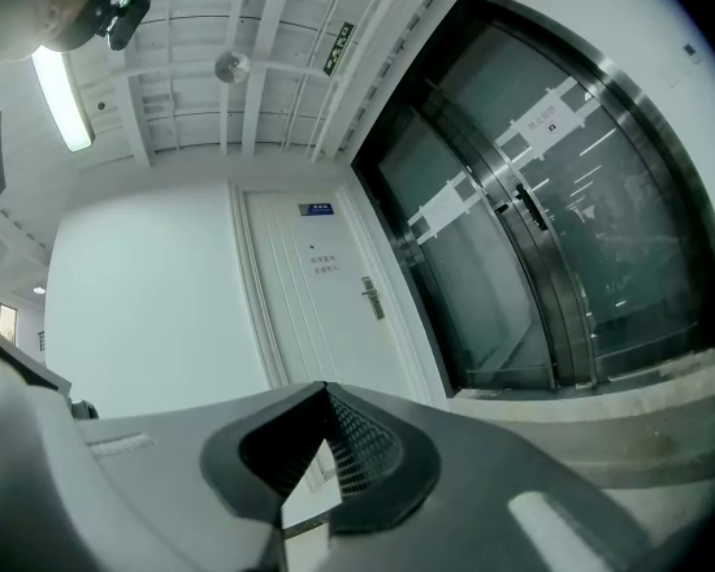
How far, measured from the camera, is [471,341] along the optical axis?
4.510 ft

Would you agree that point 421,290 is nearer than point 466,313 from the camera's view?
No

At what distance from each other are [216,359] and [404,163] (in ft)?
6.399

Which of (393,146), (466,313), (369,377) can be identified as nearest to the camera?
(369,377)

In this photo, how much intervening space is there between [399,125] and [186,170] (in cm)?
178.9

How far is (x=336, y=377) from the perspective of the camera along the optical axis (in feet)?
3.761

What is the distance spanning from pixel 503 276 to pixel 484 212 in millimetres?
417

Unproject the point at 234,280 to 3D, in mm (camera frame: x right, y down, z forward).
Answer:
(-716, -35, 1014)

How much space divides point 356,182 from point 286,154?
0.733m

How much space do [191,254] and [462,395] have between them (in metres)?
2.158

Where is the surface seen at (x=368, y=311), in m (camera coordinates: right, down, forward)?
(0.081, 0.184, 1.419)

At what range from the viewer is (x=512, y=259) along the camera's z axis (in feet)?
3.407

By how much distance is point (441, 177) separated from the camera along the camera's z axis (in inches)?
50.77

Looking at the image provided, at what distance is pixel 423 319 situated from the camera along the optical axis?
1570 mm

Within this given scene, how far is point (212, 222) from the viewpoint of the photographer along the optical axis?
1.043 meters

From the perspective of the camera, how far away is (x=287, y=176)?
146.9cm

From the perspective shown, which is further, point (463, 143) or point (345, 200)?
point (345, 200)

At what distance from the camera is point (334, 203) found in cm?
162.4

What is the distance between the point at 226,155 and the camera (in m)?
1.252

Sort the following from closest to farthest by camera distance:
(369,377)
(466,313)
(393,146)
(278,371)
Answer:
(278,371) < (369,377) < (466,313) < (393,146)

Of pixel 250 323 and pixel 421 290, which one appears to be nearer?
pixel 250 323

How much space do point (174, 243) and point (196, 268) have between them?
0.237 meters

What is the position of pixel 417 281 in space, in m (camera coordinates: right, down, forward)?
(0.510, -0.038, 1.635)
